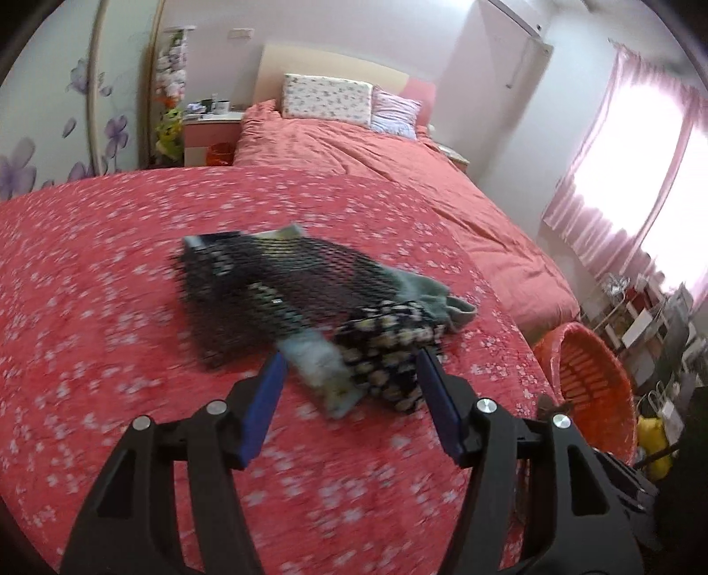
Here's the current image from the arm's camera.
**Point to the dark floral cloth. If something is missing from the image, reply "null".**
[390, 354]

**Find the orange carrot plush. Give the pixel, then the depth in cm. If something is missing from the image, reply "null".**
null

**Which object, the point at [281, 516] or the point at [246, 305], has more distance to the camera? Reply in plain English.**
Seen from the camera, of the point at [281, 516] and the point at [246, 305] the further one is the point at [246, 305].

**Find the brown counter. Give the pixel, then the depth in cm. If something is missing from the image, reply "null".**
null

